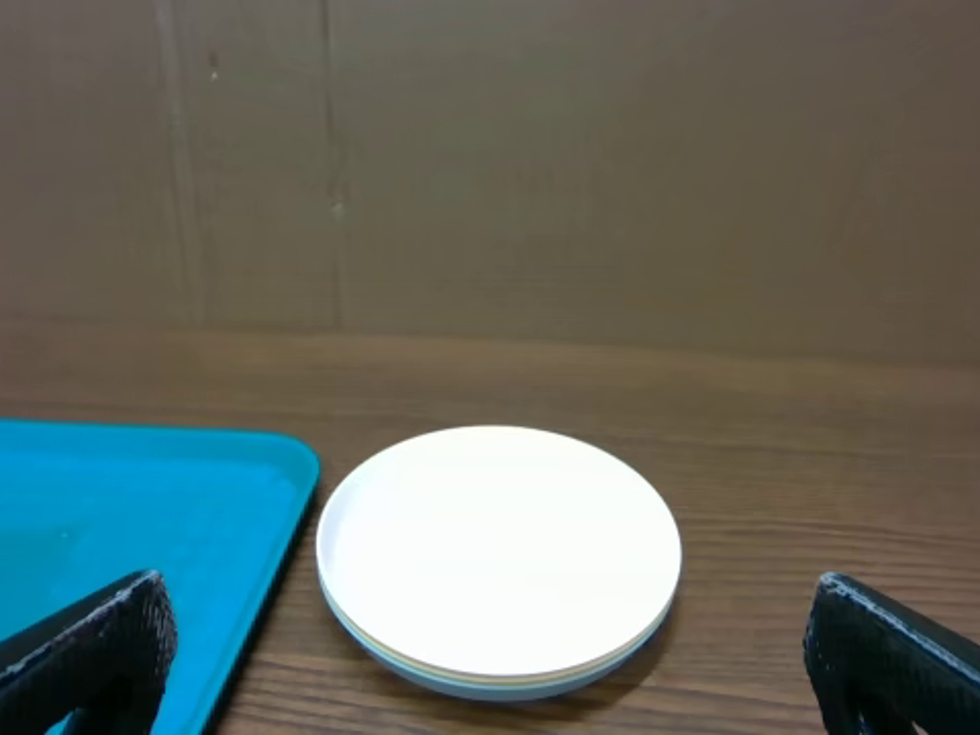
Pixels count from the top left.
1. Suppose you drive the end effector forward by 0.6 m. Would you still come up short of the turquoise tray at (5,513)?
no
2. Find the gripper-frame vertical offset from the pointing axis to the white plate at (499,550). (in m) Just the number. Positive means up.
-0.165
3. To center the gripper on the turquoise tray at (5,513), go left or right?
left
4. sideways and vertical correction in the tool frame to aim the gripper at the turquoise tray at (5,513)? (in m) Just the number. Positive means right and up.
[-0.279, -0.164]
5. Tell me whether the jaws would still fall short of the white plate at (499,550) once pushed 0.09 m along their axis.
yes
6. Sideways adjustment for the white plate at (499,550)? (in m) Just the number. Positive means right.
+0.006
